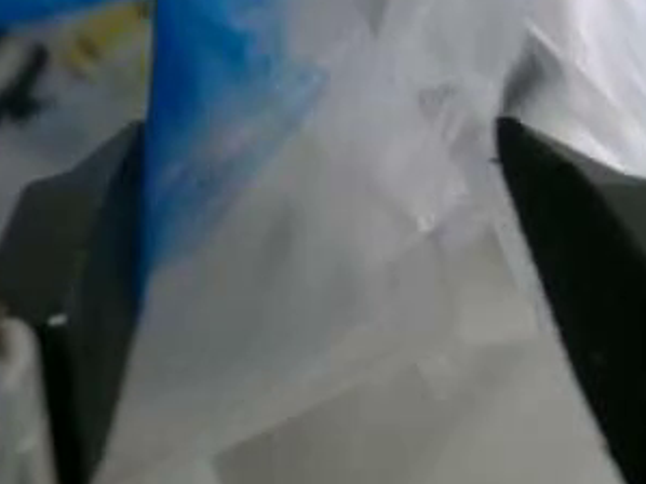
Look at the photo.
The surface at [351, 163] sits 0.240 m from the camera.
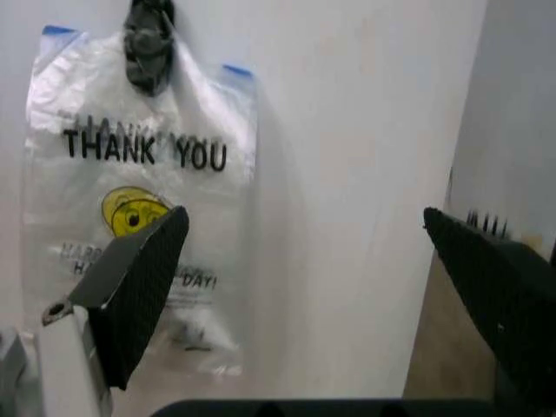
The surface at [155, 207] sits 0.409 m from the camera.
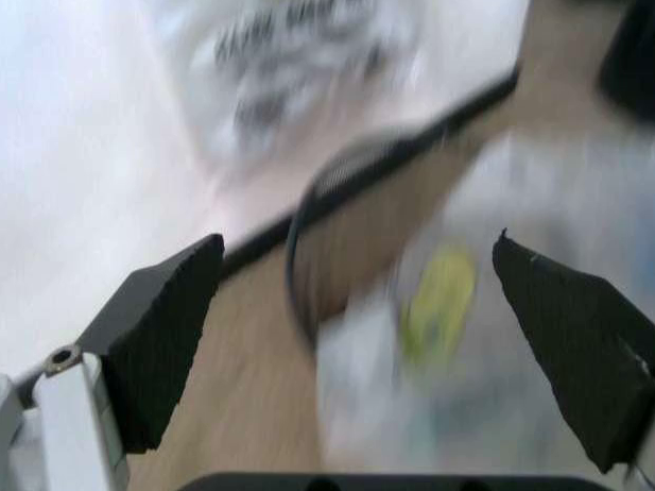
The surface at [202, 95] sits 0.380 m from the camera.
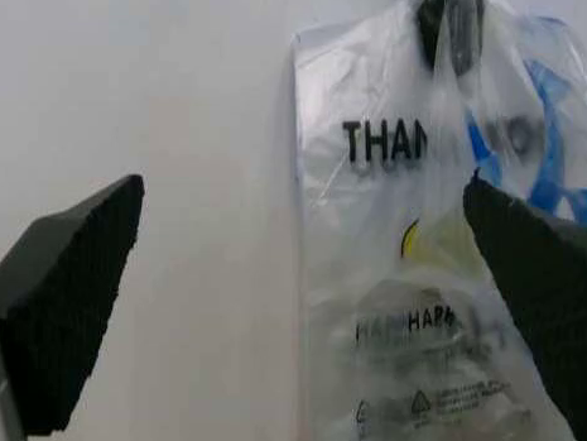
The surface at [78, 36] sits 0.364 m from the camera.
